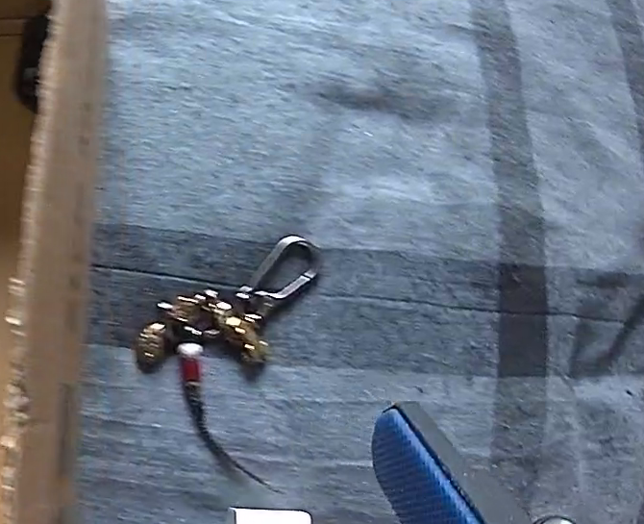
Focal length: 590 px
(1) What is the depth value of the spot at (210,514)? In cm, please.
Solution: About 22.9 centimetres
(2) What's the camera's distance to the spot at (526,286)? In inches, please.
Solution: About 11.1 inches
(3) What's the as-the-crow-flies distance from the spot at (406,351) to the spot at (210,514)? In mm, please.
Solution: About 109 millimetres
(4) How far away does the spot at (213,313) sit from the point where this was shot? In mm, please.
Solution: About 246 millimetres
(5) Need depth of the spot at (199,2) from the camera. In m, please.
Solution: About 0.275 metres
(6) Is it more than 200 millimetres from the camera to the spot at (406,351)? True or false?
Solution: True
